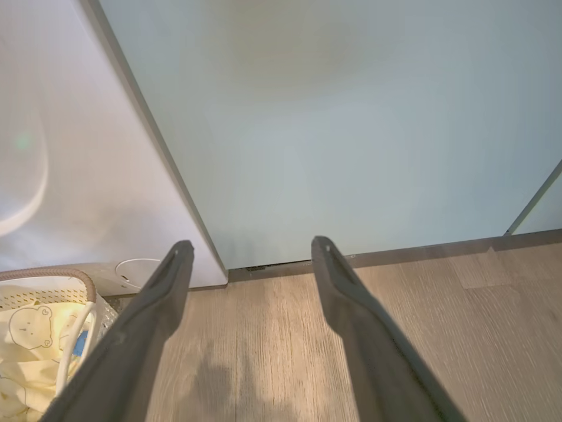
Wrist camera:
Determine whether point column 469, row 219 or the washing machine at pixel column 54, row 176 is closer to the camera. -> The washing machine at pixel column 54, row 176
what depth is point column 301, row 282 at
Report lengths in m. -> Roughly 0.51 metres
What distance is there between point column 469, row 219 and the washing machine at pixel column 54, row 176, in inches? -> Roughly 20 inches
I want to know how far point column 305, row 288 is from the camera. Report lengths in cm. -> Roughly 51 centimetres
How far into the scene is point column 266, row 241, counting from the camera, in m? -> Roughly 0.39 metres
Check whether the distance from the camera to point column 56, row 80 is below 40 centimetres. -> Yes
